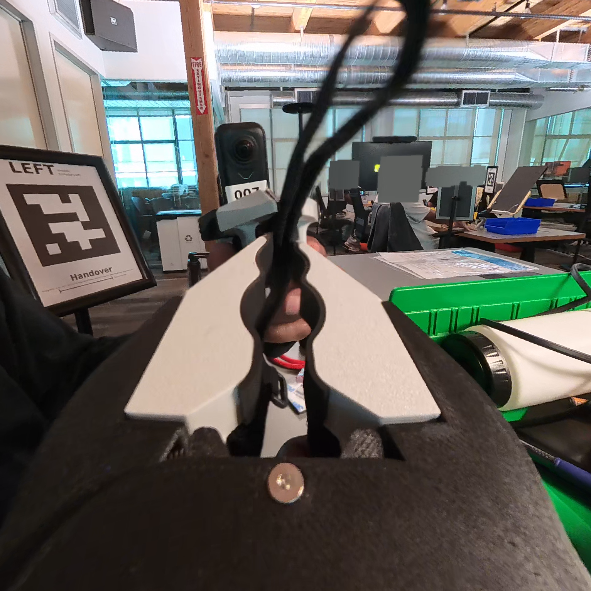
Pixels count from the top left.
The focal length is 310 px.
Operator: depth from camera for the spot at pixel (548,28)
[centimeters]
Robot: 409.8 centimeters
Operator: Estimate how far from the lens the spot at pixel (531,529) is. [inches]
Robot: 2.2 inches
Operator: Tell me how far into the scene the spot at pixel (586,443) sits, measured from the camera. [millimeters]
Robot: 254 millimeters
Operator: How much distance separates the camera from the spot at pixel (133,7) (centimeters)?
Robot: 326.0 centimeters
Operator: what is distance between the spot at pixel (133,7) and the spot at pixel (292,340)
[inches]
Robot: 193.3 inches
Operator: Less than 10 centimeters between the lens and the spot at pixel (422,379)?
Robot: yes
